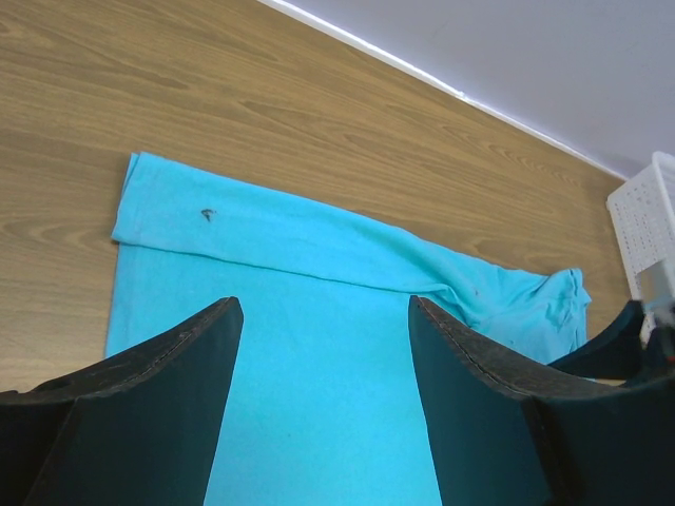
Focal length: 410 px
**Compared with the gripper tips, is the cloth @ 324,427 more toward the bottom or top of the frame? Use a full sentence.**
The cloth @ 324,427 is nearer the bottom of the frame than the gripper tips.

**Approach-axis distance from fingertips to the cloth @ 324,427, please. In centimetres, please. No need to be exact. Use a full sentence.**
Projected onto the approach axis, the distance from the fingertips to the cloth @ 324,427 comes to 3 centimetres.

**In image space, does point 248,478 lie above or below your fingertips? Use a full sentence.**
Point 248,478 appears below the fingertips in the shot.

